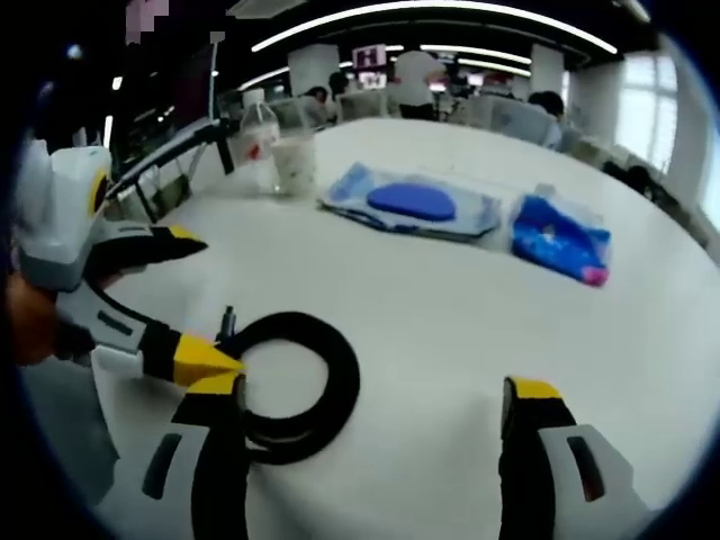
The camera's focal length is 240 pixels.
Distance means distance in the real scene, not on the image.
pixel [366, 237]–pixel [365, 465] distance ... 0.200 m
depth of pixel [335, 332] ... 0.158 m
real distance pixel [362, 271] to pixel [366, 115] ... 2.148 m
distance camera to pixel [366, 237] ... 0.241 m
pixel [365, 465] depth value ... 0.099 m
